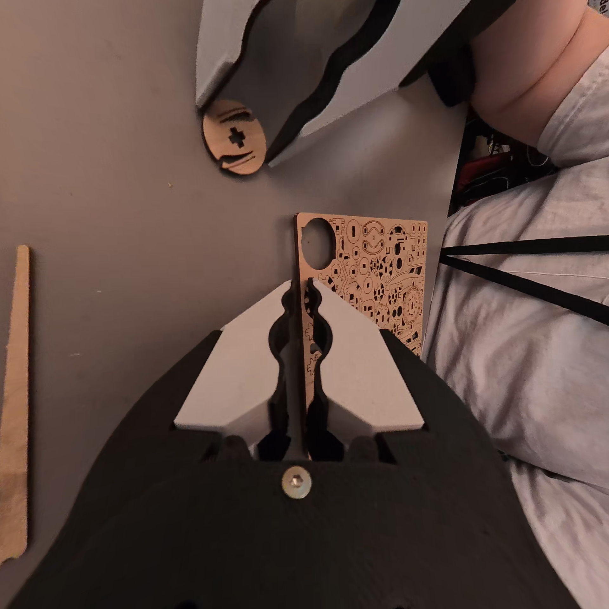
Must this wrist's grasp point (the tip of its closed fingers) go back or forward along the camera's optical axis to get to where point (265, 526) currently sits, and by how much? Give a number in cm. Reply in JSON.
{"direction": "back", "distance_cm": 10.8}

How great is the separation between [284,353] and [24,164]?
132 millimetres

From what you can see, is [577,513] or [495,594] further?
[577,513]

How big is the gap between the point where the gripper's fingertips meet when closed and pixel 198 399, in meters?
0.096

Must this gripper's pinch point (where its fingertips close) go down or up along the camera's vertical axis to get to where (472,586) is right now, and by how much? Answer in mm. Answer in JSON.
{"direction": "down", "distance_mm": 57}

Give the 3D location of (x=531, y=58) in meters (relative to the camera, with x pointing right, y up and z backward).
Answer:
(0.208, 0.226, -0.235)

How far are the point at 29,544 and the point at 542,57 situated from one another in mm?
468

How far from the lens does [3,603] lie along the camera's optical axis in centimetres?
8.8

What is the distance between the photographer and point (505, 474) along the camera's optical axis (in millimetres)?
55

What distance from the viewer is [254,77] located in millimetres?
124

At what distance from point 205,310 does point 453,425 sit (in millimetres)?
107

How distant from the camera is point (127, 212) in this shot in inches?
3.84

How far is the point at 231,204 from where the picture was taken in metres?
0.125

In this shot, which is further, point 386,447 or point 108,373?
point 108,373

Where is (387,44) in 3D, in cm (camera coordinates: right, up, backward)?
(3.0, 9.5, -9.3)

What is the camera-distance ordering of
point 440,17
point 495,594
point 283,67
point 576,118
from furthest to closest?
point 576,118
point 283,67
point 440,17
point 495,594

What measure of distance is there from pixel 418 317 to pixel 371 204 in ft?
0.440

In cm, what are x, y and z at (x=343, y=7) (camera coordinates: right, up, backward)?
(2.3, 18.0, -15.4)

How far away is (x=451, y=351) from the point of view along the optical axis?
0.326m

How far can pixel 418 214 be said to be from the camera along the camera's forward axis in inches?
9.94

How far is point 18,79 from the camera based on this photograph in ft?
0.249

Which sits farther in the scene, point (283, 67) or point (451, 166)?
point (451, 166)

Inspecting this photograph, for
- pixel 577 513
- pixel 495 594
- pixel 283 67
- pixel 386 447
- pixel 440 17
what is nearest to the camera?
pixel 495 594

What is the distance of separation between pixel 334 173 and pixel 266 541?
18.0 cm

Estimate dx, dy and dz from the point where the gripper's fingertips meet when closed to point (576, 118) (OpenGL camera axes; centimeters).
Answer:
(26.8, 16.8, -9.8)

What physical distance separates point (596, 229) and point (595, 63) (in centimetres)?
14.9

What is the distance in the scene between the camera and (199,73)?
0.097m
